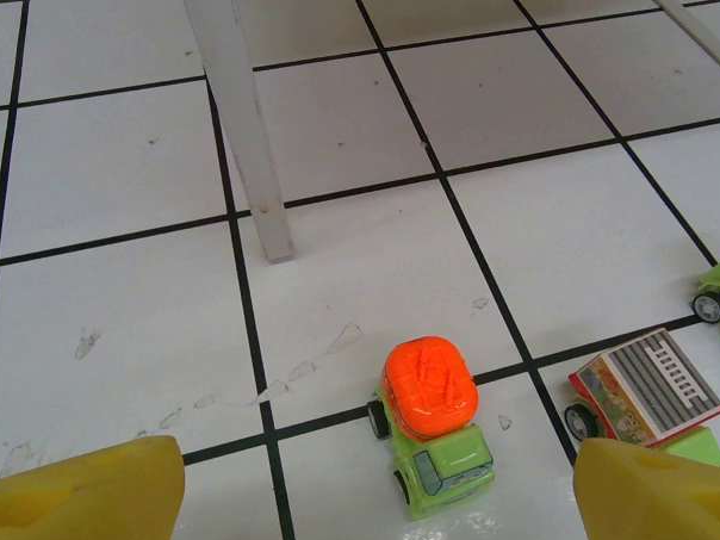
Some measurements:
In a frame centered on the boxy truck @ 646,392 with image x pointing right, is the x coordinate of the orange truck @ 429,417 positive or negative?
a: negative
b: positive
a
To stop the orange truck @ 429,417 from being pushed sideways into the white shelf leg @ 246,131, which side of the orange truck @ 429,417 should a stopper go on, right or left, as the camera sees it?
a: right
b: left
b
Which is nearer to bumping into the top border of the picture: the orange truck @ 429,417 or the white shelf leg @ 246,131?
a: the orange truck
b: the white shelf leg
b
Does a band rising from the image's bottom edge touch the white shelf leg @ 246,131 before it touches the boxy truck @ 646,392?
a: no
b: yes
a
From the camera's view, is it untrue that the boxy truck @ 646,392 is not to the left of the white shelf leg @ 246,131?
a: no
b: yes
a
